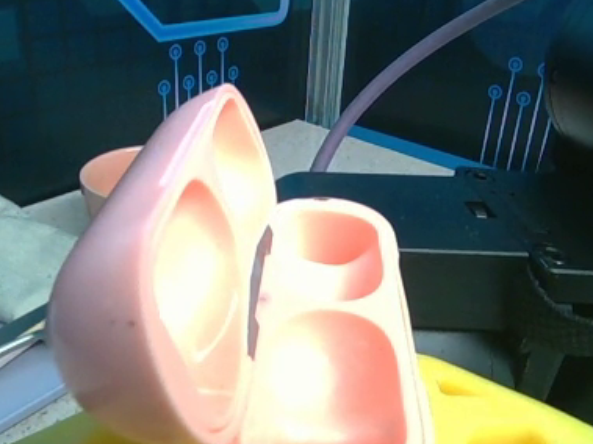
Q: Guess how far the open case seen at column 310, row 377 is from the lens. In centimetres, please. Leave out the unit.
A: 7.1
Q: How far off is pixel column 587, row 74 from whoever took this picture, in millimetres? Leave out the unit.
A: 136
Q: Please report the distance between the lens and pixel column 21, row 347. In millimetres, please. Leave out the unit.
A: 400
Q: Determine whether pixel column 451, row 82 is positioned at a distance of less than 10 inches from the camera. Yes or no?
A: no
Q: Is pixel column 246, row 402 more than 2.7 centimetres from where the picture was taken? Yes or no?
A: yes
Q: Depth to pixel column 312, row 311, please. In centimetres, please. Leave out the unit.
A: 7.5
